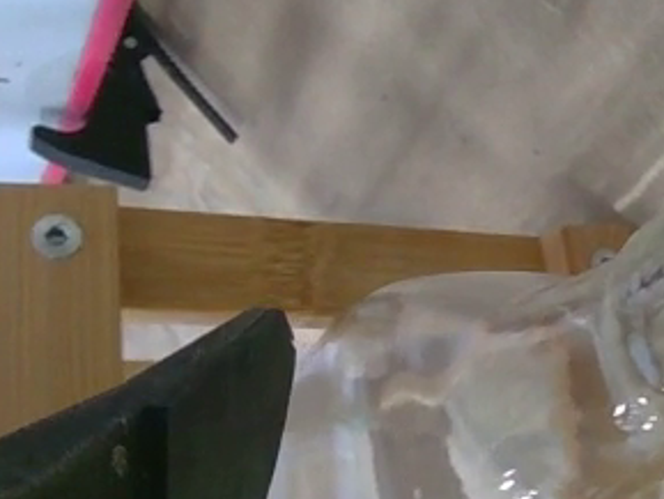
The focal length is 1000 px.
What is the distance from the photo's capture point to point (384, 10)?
8.65 inches

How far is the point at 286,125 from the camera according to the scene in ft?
0.92

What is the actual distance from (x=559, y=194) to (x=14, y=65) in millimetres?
129

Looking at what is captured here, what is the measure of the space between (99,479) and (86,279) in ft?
0.28

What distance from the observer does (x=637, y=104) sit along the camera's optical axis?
0.608 feet

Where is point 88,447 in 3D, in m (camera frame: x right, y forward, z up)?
(-0.021, 0.098, -0.018)

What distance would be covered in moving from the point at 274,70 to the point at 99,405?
16.5 cm

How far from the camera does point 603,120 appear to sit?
19.5 cm

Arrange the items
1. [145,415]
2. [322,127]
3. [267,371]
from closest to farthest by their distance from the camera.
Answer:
[145,415], [267,371], [322,127]

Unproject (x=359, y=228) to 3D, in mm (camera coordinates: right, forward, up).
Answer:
(6, 199, 4)

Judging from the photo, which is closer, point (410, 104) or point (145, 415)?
point (145, 415)

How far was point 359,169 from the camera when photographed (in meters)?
0.27

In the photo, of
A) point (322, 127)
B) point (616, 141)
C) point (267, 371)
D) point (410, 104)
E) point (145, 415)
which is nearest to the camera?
point (145, 415)

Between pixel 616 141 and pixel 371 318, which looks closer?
pixel 371 318

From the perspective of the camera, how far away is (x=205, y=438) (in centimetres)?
12.0

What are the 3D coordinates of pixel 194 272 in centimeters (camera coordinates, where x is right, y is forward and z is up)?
(-2.3, 18.7, -0.4)

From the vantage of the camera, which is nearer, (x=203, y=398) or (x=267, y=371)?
(x=203, y=398)

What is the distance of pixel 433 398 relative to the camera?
146mm

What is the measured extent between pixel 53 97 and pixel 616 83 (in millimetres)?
149

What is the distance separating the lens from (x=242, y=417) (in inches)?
5.21

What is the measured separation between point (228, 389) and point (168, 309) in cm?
5.9

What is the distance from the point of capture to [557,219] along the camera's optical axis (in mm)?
227

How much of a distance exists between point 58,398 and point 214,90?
14.1 cm
